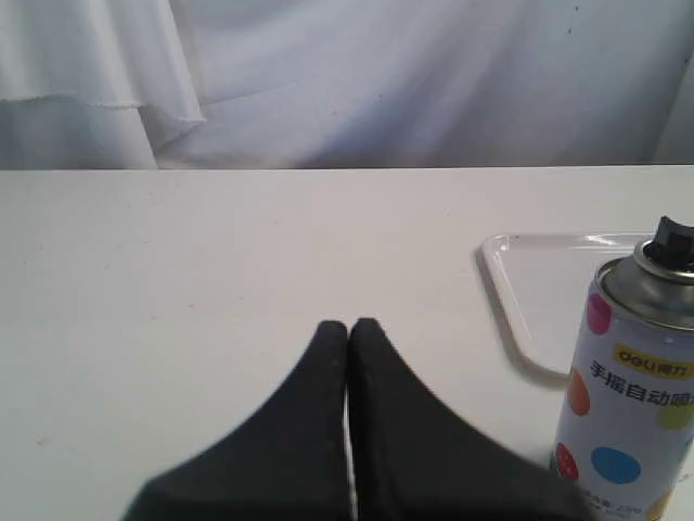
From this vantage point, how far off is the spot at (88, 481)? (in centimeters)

approx. 32.3 centimeters

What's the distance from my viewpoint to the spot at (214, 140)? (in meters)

approx. 0.893 meters

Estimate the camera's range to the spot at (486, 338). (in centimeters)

approx. 41.5 centimeters

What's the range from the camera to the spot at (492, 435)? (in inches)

approx. 13.3 inches

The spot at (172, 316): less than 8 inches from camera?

no

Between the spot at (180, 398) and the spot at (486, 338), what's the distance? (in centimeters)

approx. 23.0 centimeters

